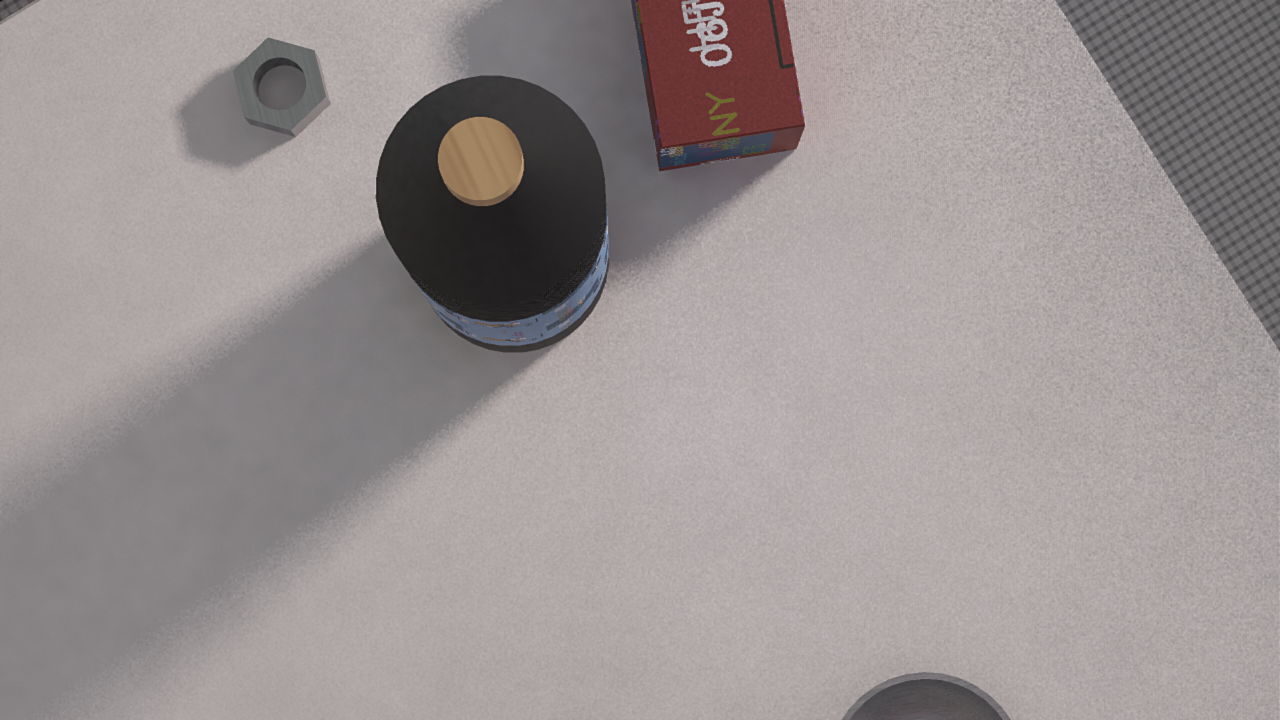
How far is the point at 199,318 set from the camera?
1.352 m

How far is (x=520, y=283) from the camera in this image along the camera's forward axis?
111.1 centimetres

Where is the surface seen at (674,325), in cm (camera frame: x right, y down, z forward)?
(1.6, -1.6, 135.2)

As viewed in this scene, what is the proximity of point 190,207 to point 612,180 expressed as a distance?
0.641 ft

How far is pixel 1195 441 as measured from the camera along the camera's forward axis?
53.11 inches

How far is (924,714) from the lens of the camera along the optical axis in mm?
1334

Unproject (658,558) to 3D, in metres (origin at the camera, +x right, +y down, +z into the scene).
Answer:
(0.008, 0.091, 1.344)

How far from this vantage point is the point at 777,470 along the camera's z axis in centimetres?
134.7

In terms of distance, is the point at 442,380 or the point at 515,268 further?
the point at 442,380

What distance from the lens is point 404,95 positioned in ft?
4.463

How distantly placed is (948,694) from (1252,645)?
14.3 cm

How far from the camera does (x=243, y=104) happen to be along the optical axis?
133.9 cm

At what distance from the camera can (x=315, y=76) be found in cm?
134.0

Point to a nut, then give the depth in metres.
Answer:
[272,59], 1.343 metres

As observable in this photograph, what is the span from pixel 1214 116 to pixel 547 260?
3.588 feet

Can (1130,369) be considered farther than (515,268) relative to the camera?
Yes

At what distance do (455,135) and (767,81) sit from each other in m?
0.278
